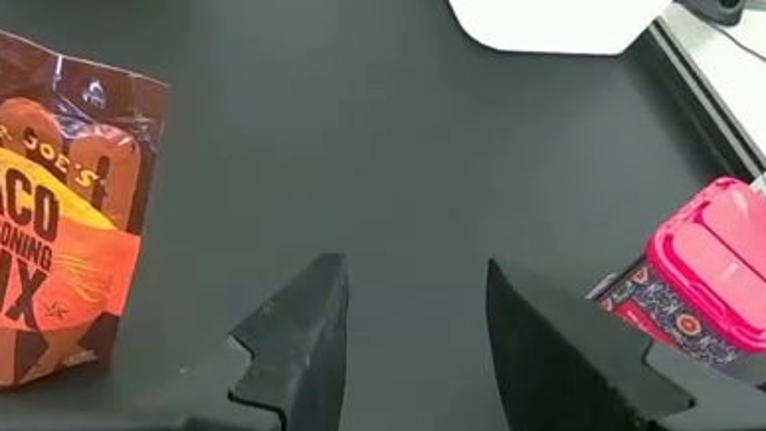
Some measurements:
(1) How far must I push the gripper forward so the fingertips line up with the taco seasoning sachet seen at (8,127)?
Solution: Approx. 5.0 centimetres.
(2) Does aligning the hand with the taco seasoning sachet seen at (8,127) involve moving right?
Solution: Nope.
